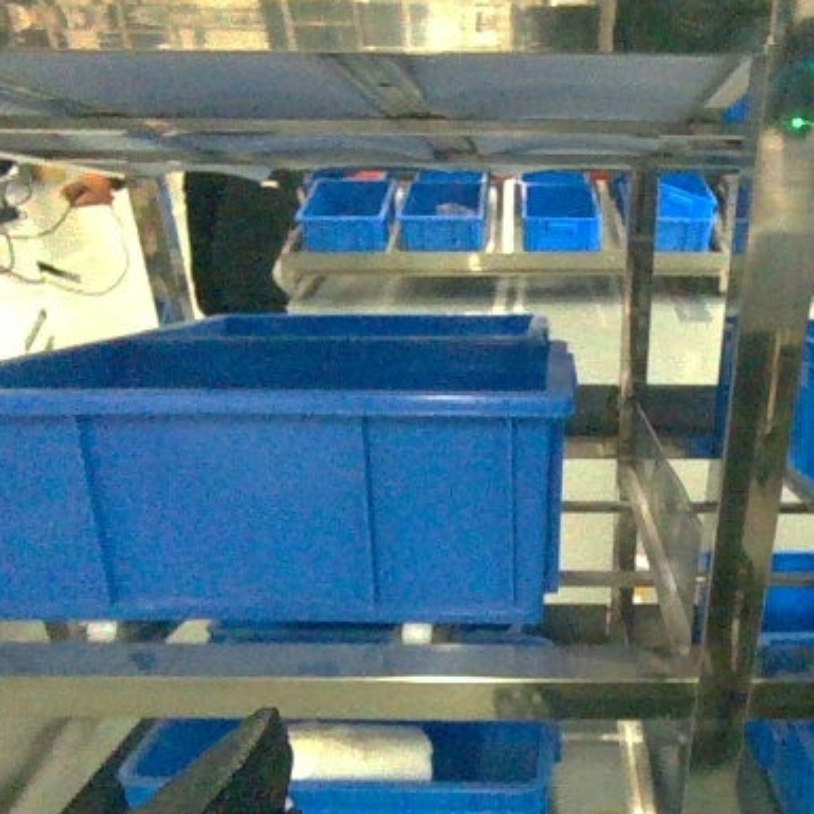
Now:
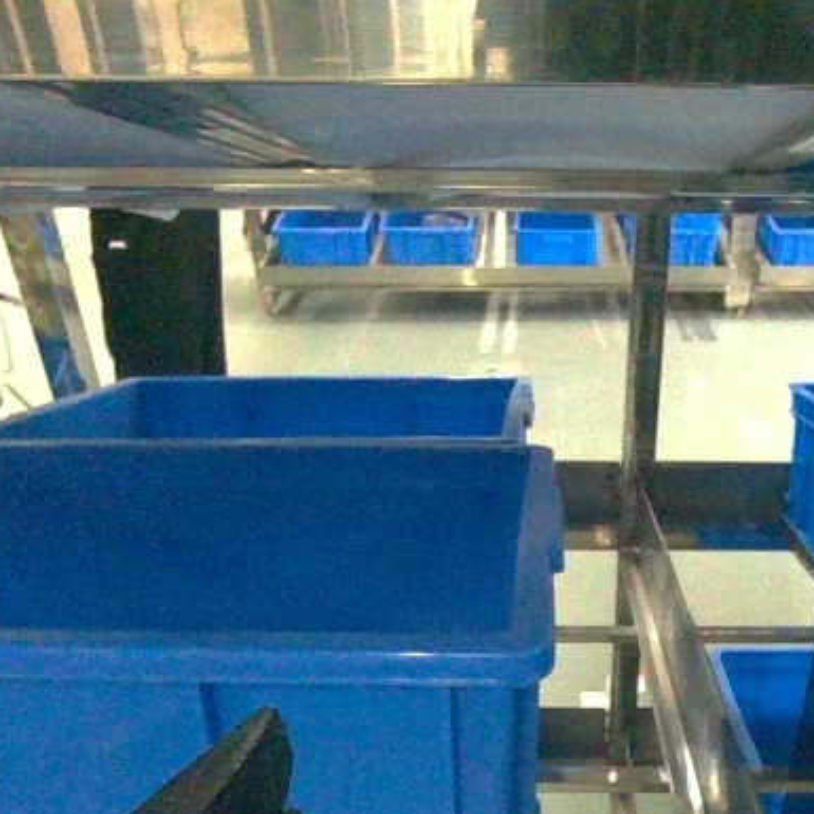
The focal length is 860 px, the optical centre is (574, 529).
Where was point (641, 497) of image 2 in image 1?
[636, 410]
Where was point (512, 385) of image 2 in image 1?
[530, 318]
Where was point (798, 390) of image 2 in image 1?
hidden
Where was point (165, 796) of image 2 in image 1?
on the gripper
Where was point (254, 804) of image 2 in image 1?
on the gripper
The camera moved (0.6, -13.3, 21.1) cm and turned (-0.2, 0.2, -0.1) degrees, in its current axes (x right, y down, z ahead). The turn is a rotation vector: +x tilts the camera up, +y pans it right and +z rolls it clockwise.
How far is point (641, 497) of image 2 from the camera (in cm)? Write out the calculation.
Match in image 1: (636, 410)
Lens distortion: small
Corrected for the turn = (636, 410) rotated by (0.2, -0.2, 0.1) degrees = (633, 407)
Shift in y = 407 - 497 = -90 px
Pixels from centre = 407 - 529 = -122 px
Depth = (focal length * move down - pixels from centre * move ahead) / shift = (860 * (-13.3) - (-122) * 21.1) / (-90) = (-11438 - (-2574.2)) / (-90) = -8863.8 / (-90) = 98.5 cm
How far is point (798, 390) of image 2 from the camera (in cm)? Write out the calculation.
Match in image 1: hidden, so can't triangulate
Depth by eye: about 97.9 cm
